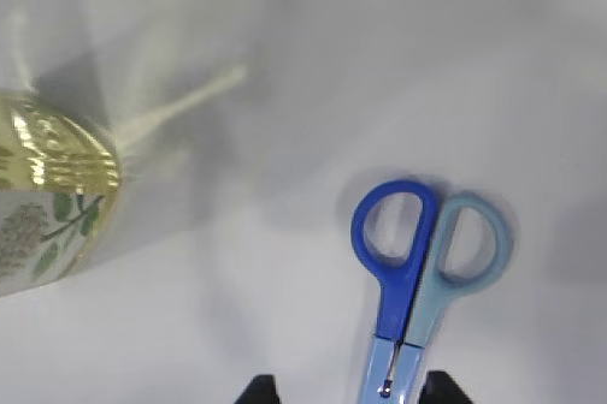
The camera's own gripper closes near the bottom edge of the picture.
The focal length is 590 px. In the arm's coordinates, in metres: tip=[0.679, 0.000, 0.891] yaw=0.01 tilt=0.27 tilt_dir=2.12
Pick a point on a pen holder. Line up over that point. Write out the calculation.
Pen holder: pixel (41, 171)
Where the gripper would land: (375, 291)
Gap right in the image ≈ -0.095 m
Gap up in the image ≈ 0.042 m
Image right, in the arm's axes = (cos(yaw), sin(yaw)) = (cos(0.01), sin(0.01)) = (1.000, 0.010)
Image up, in the arm's axes = (-sin(yaw), cos(yaw)) = (-0.010, 1.000)
Move = gap right × image right + gap up × image up = -0.095 × (1.000, 0.010) + 0.042 × (-0.010, 1.000) = (-0.095, 0.041) m
New position = tip + move = (0.679, 0.000) + (-0.095, 0.041) = (0.584, 0.041) m
Length of the move = √((-0.095)² + 0.041²) = 0.103 m
Already lined up (within 0.02 m)? 0.103 ≥ 0.02, so no
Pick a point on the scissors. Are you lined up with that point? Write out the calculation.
Scissors: pixel (416, 291)
Where the gripper would land: (375, 291)
Gap right in the image ≈ 0.014 m
Gap up in the image ≈ 0.000 m
Image right, in the arm's axes = (cos(yaw), sin(yaw)) = (cos(0.01), sin(0.01)) = (1.000, 0.010)
Image up, in the arm's axes = (-sin(yaw), cos(yaw)) = (-0.010, 1.000)
Move = gap right × image right + gap up × image up = 0.014 × (1.000, 0.010) + 0.000 × (-0.010, 1.000) = (0.014, 0.000) m
New position = tip + move = (0.679, 0.000) + (0.014, 0.000) = (0.693, 0.000) m
Length of the move = √(0.014² + 0.000²) = 0.014 m
Lined up (within 0.02 m)? 0.014 < 0.02, so yes
